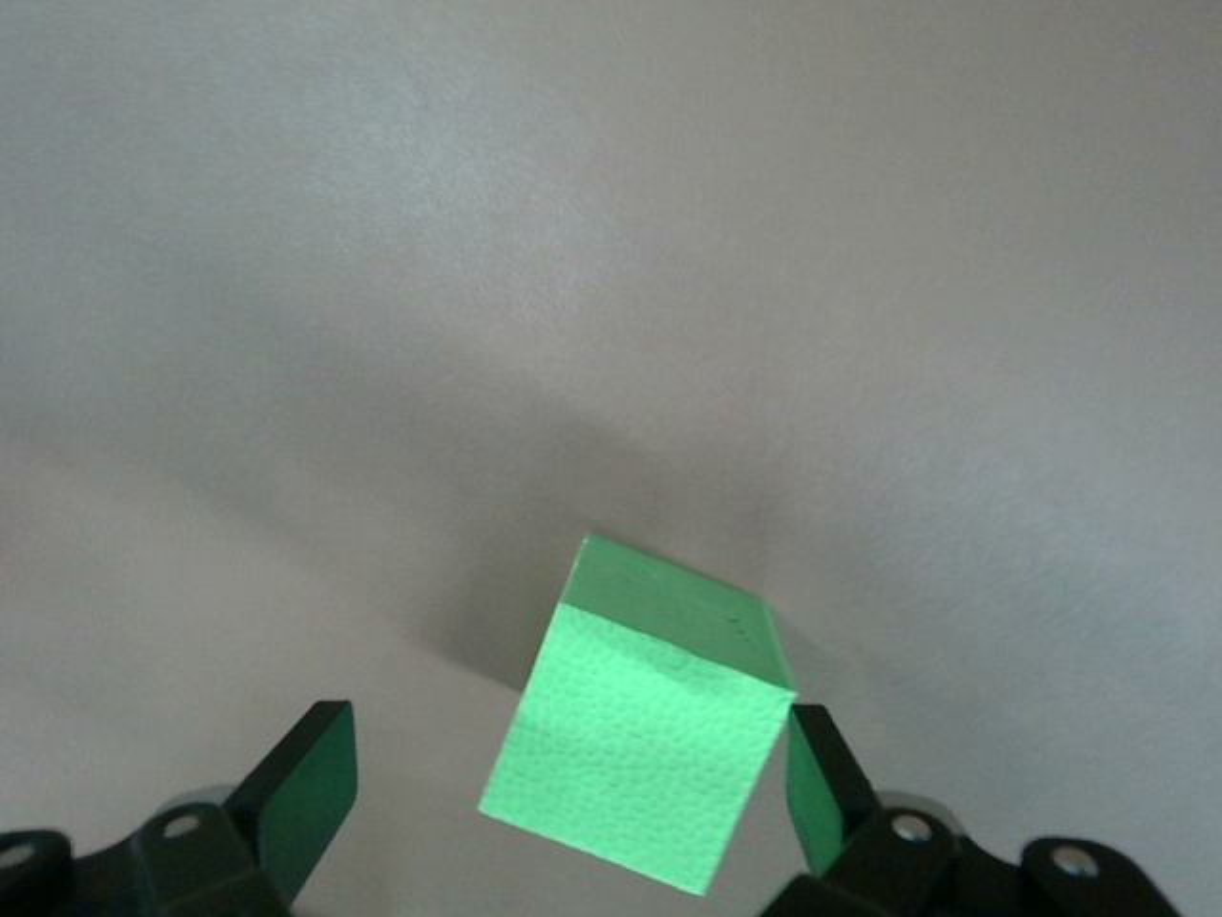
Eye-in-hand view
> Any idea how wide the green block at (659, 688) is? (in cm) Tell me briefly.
I'd put it at 6.0 cm.
